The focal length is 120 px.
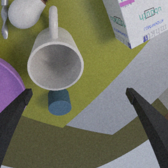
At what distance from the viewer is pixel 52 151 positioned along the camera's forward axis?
88.01 inches

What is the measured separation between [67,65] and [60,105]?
0.083 m

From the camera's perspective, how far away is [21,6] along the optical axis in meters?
0.111

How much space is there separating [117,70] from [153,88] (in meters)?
0.188

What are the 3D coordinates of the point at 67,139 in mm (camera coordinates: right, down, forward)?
(-272, 985, 1988)

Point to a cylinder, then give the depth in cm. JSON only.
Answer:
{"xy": [59, 102], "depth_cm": 23.0}

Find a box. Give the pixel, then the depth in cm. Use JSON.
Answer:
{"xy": [146, 8], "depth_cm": 13.7}

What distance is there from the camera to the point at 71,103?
30.4 cm

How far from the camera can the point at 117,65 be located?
0.856 feet

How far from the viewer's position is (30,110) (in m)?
0.288

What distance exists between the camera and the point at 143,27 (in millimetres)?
156

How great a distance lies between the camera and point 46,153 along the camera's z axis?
2.294 meters

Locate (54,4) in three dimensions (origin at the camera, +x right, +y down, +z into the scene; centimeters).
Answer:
(-4.5, -12.2, 15.5)

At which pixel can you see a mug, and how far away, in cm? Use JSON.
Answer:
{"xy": [55, 58], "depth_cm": 21.1}

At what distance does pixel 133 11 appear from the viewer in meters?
0.137

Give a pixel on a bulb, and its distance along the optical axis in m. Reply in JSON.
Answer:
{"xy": [30, 6], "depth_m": 0.117}
